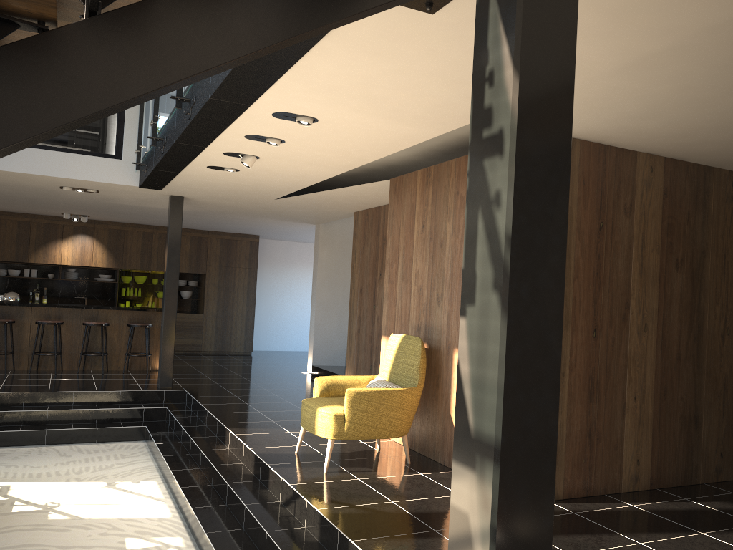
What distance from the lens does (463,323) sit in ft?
5.02

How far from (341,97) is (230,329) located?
35.0 feet

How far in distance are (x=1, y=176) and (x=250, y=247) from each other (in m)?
6.60

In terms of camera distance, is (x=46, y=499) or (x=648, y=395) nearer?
(x=648, y=395)

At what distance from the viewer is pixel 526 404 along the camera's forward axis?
142 centimetres

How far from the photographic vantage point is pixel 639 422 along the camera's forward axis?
199 inches

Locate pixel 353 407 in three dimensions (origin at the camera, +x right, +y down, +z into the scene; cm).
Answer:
(-10, 100, 515)

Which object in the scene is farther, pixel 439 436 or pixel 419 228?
pixel 419 228

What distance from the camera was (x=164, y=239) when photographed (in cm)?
1350

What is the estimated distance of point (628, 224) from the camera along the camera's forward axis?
4.98 m

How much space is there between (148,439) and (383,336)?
10.9 ft

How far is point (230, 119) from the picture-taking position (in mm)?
4692

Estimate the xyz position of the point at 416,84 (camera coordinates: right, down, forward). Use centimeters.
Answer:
(30, -118, 377)

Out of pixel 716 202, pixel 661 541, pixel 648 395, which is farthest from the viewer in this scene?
pixel 716 202

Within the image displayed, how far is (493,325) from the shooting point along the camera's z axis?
1.42 metres

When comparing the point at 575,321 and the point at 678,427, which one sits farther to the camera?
the point at 678,427

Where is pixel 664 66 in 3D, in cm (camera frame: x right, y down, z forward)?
(154, -112, 328)

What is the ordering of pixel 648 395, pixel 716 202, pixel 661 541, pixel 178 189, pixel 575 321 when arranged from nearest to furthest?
pixel 661 541
pixel 575 321
pixel 648 395
pixel 716 202
pixel 178 189

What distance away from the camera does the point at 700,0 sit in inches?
101

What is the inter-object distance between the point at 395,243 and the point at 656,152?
2597 mm

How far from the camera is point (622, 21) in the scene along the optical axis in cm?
279

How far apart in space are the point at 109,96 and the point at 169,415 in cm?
688

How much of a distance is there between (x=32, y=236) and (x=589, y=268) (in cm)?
1125
